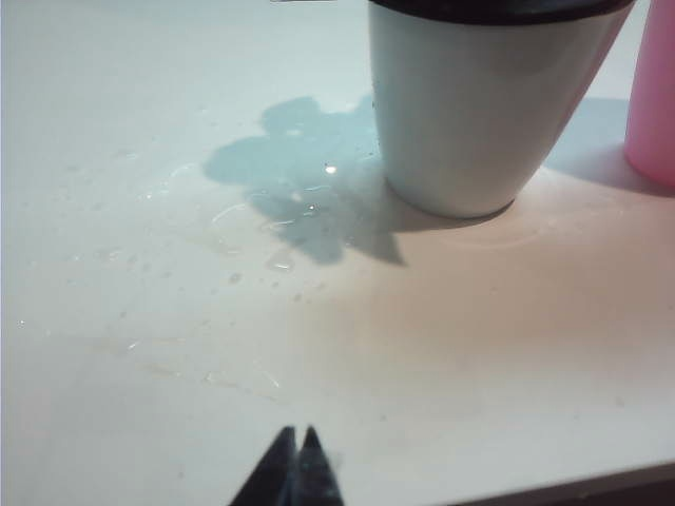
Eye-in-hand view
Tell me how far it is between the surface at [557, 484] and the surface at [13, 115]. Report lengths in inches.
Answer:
16.9 in
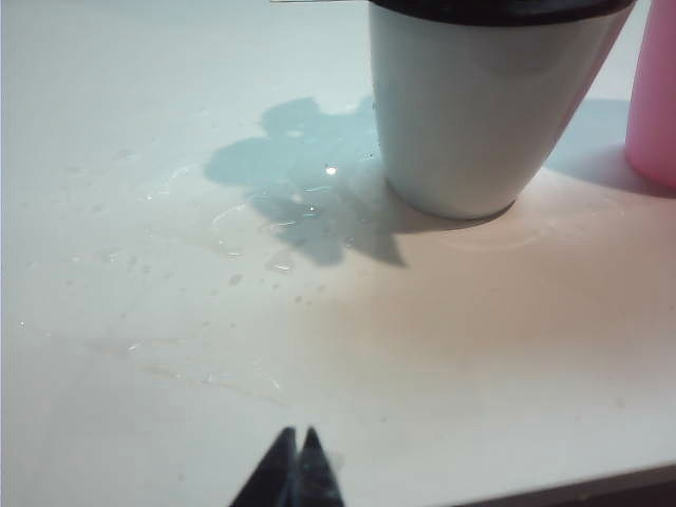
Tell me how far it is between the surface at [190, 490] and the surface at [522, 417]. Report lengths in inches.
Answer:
5.5 in
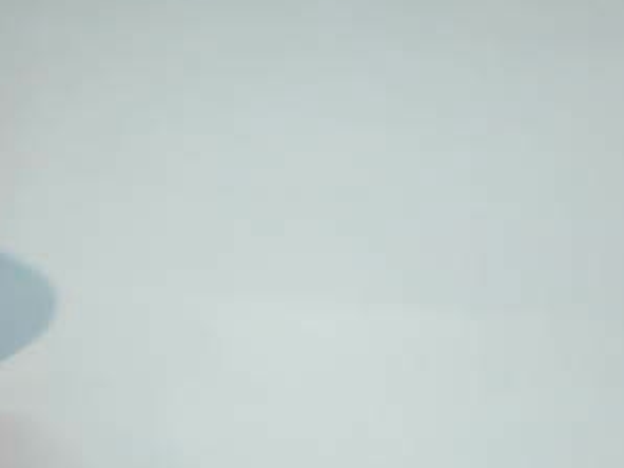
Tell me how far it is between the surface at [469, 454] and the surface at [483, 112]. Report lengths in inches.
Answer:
9.2 in
